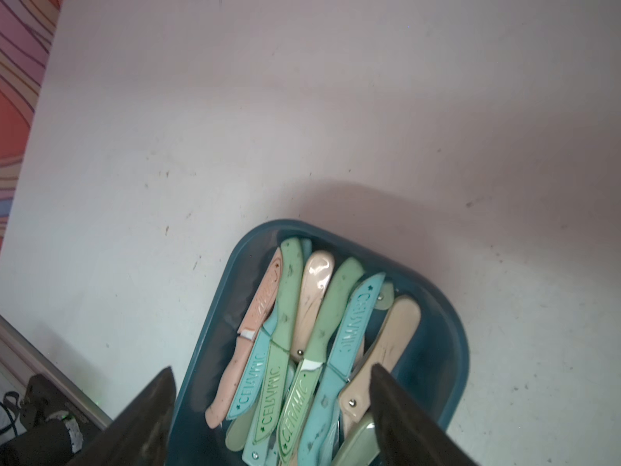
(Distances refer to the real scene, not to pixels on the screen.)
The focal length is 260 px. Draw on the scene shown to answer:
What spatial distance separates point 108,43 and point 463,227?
1.609 ft

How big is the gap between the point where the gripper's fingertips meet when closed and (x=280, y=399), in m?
0.16

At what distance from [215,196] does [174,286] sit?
0.11 meters

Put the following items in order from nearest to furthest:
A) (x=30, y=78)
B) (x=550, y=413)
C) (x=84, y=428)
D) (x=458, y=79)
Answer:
(x=550, y=413)
(x=458, y=79)
(x=84, y=428)
(x=30, y=78)

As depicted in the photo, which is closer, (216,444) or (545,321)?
(545,321)

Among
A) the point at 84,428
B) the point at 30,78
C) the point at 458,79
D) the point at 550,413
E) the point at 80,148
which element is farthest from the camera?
the point at 30,78

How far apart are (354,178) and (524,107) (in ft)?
0.44

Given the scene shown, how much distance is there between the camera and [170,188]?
0.29 meters

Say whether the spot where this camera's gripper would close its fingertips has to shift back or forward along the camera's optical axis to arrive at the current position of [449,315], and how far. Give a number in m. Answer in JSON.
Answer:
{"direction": "forward", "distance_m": 0.084}

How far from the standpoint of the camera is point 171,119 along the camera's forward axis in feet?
0.99

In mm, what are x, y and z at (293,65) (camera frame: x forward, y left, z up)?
(271, 19, 162)

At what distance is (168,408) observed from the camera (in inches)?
2.77

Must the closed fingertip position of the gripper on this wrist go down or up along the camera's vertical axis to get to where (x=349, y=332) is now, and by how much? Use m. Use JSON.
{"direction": "down", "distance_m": 0.027}

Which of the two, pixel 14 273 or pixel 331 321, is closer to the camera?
pixel 331 321

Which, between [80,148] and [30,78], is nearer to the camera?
[80,148]

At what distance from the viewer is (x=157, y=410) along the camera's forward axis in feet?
0.22

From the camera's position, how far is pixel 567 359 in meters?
0.21

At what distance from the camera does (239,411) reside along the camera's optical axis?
0.791 feet

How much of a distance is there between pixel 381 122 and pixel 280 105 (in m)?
0.10

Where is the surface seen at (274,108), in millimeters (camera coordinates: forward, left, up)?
(272, 39, 122)

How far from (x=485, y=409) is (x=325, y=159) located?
0.744 ft

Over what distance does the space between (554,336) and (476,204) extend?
10.0 cm

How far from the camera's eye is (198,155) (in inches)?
11.40

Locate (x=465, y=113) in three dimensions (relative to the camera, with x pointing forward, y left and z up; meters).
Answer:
(0.234, -0.126, 0.091)

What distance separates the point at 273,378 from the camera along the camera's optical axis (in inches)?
9.14

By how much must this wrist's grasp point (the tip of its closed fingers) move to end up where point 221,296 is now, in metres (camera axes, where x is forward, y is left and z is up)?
(0.119, 0.065, 0.001)

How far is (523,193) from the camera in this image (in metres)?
0.22
